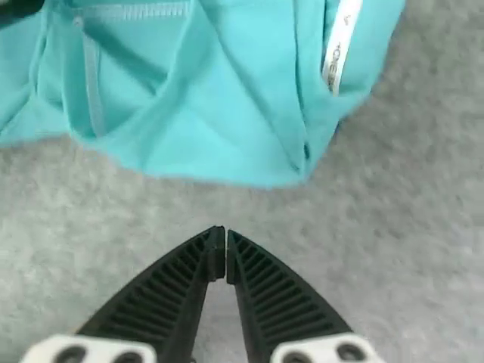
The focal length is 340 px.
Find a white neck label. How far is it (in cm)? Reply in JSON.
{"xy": [349, 13], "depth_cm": 16.6}
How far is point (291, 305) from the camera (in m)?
0.092
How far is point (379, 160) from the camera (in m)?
0.202
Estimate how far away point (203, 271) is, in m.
0.112
